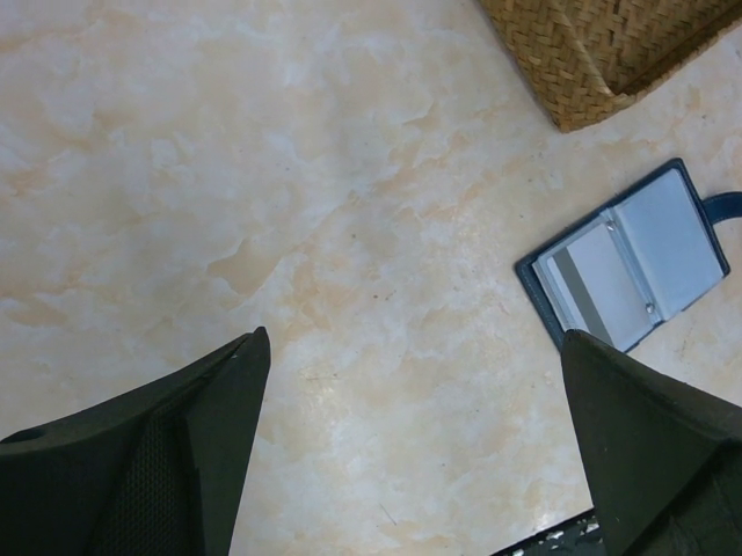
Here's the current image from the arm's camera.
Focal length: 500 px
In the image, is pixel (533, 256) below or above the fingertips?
Above
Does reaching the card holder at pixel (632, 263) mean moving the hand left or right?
right
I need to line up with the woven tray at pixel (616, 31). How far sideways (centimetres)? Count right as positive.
+14.5
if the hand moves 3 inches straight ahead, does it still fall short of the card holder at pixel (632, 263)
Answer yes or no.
Yes
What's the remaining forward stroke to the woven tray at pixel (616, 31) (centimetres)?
28.6
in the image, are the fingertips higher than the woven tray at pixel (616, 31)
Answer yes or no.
No
